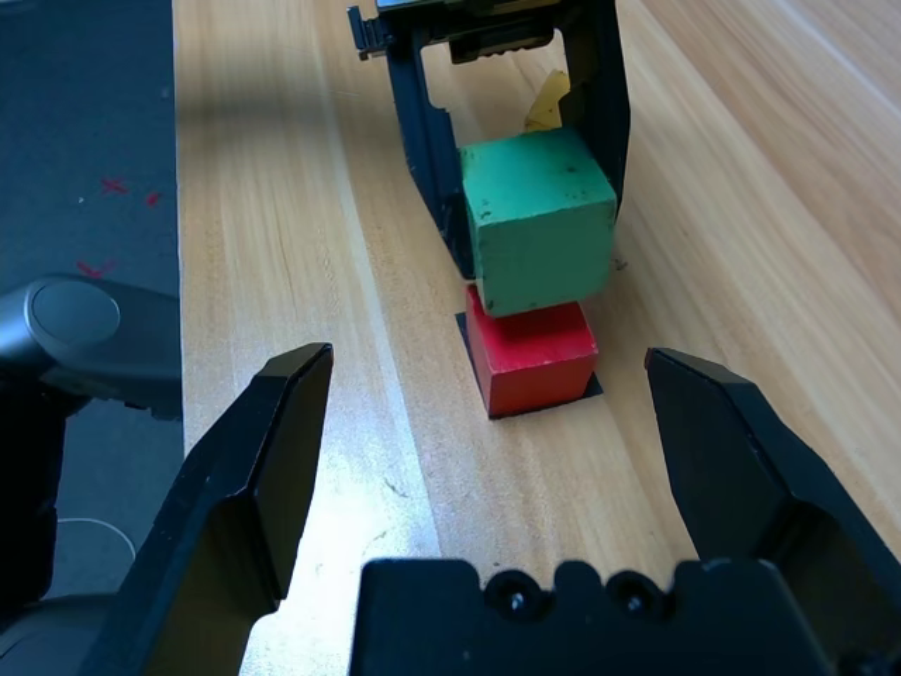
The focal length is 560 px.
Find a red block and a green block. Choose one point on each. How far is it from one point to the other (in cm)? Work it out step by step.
Red block: at (532, 352), depth: about 19.5 cm
Green block: at (541, 217), depth: about 15.4 cm
Offset across the image: about 3.9 cm
Depth offset = 19.5 - 15.4 = 4.1 cm
Distance = sqrt(offset across the image^2 + depth offset^2) = sqrt(3.9^2 + 4.1^2) = 5.7 cm
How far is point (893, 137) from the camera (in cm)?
29.4
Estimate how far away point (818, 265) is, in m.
0.255
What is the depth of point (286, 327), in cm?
25.1
